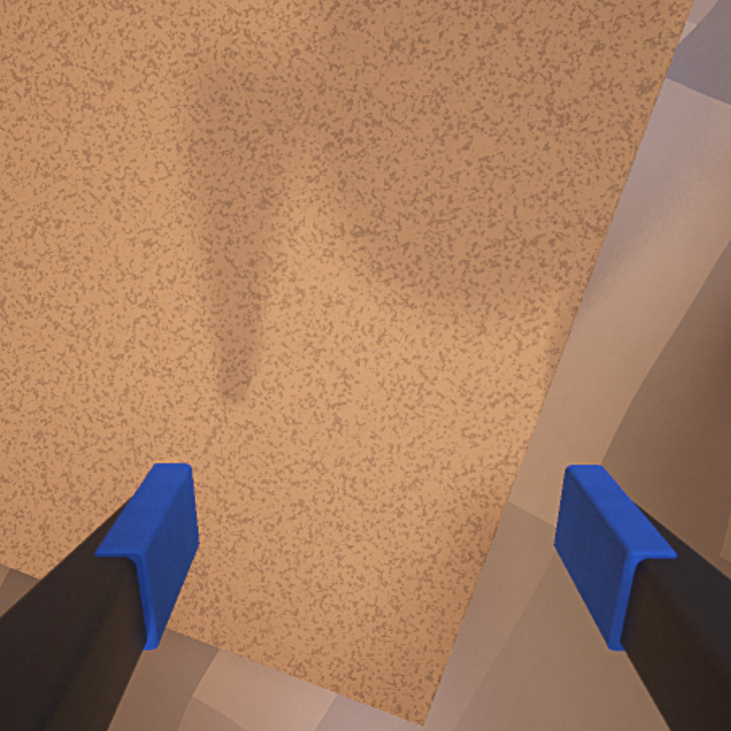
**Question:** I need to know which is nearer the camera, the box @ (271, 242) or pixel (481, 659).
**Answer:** It looks like the box @ (271, 242) is nearer.

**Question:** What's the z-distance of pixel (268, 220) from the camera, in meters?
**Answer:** It's roughly 0.142 m from the lens.

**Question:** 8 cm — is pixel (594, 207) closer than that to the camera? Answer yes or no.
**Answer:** No

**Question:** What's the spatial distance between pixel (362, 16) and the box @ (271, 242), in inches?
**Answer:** Approximately 2.4 in.

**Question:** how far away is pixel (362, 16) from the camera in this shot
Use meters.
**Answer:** 0.137 m from the camera.

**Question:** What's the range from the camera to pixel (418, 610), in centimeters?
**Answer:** 14.7 cm from the camera.

